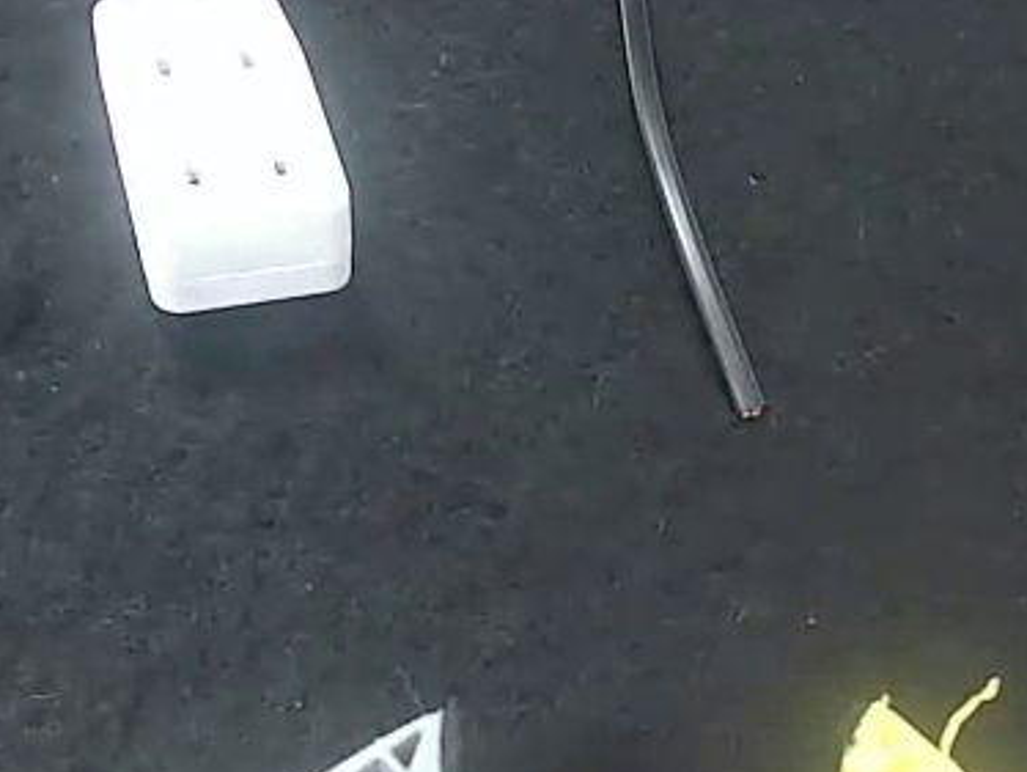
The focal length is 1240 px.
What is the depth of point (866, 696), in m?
0.185
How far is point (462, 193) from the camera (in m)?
0.212
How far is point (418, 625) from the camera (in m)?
0.177
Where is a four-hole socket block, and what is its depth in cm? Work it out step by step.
Position in the image: (221, 146)
Opposite edges: (119, 164), (329, 120)
Span in pixels = √((329 - 119)² + (164 - 120)²) = 215 px
True span ≈ 3.0 cm
Distance = focal length · true span / span in pixels = 1240 · 3.0 / 215 = 17.3 cm
